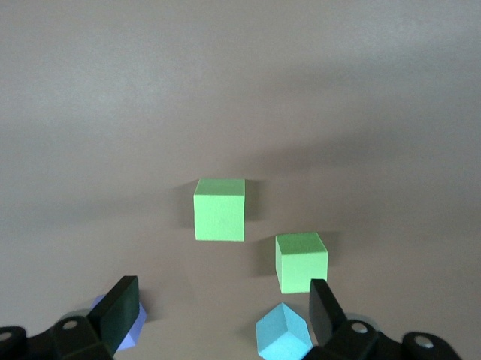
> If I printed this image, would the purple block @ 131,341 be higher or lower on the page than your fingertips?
Lower
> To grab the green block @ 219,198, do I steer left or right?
Left
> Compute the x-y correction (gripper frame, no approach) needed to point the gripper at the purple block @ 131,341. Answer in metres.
Left by 0.149 m, down by 0.185 m
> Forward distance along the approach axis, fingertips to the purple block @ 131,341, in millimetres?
232 mm
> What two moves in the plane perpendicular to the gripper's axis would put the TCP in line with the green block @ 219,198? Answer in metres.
Left by 0.017 m, up by 0.029 m
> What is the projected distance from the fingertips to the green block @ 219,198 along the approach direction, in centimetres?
18.0 cm
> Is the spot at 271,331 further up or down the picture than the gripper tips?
Down
